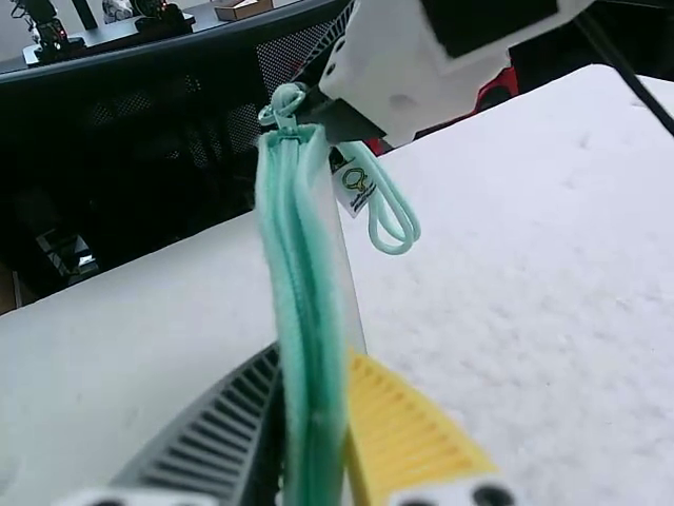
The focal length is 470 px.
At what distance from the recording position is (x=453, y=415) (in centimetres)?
30.1

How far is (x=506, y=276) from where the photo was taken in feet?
1.278

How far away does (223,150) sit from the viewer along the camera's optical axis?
0.631 meters

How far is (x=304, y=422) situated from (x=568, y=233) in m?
0.377

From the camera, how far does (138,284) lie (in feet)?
1.545

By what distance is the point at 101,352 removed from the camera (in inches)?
15.86

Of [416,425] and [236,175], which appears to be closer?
[416,425]

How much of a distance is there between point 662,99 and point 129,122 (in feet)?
2.105

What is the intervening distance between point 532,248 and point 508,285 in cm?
5.3

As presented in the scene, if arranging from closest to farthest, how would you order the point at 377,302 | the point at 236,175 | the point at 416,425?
the point at 416,425, the point at 377,302, the point at 236,175

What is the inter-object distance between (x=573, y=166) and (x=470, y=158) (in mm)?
107

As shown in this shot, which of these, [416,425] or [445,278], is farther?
[445,278]

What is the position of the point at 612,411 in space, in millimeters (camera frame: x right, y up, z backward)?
(164, -94, -285)

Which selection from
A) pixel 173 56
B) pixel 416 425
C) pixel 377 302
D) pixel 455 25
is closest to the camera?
pixel 416 425

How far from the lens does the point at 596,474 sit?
0.258 metres

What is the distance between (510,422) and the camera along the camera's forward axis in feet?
0.956

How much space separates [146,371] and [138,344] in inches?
1.39

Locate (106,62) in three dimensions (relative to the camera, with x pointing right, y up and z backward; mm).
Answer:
(-231, 192, -477)

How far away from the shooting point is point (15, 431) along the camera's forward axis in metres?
0.352

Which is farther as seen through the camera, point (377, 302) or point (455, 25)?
point (377, 302)

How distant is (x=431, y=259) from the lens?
42.2 cm

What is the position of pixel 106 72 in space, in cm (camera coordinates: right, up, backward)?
(-23.5, 18.5, -48.5)

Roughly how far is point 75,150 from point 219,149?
16.7cm
